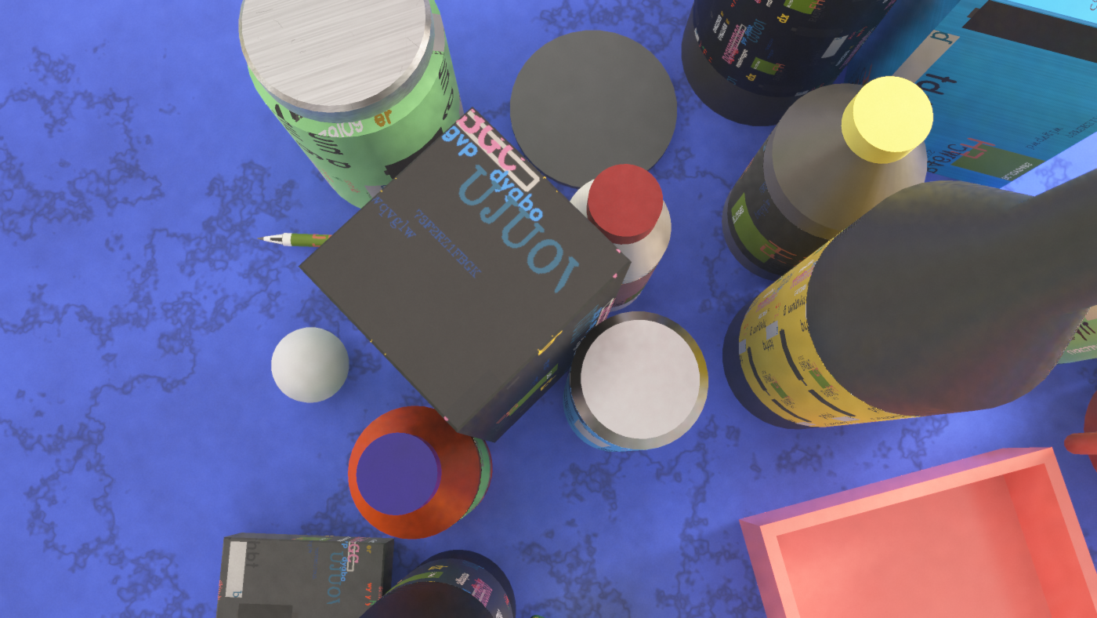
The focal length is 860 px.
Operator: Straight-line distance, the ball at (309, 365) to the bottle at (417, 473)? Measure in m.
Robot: 0.129 meters
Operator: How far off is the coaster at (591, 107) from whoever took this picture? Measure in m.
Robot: 0.481 meters
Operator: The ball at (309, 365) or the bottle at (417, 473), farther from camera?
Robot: the ball
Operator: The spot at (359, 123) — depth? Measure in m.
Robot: 0.352 meters
